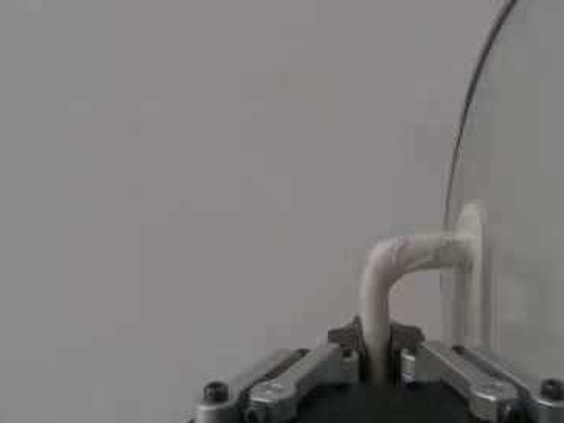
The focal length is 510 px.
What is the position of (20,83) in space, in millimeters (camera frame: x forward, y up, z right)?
(577, 136, -275)

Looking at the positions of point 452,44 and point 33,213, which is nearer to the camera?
point 452,44

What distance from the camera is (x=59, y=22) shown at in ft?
1.837

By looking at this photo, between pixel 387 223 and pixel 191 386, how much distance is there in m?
0.274

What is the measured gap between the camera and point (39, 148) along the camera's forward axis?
0.576 metres

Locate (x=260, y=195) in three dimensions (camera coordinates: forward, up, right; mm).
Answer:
(535, 17, -21)

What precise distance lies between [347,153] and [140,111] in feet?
0.719

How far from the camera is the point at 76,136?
0.566 meters

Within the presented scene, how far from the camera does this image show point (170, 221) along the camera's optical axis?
0.554 m

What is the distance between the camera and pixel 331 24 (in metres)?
0.506

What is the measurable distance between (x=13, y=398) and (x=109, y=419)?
4.41 inches

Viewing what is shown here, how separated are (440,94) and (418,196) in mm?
104

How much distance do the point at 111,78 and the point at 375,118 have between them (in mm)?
277

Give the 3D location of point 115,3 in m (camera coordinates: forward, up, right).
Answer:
(0.545, 0.212, -0.168)

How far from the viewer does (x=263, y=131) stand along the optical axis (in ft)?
1.734

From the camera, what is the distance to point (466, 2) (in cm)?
48.0

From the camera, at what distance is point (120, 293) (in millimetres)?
570

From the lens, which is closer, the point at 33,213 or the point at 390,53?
the point at 390,53

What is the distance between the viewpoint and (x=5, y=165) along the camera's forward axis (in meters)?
0.586

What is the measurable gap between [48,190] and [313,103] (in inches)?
11.73

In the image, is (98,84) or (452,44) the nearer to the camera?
(452,44)
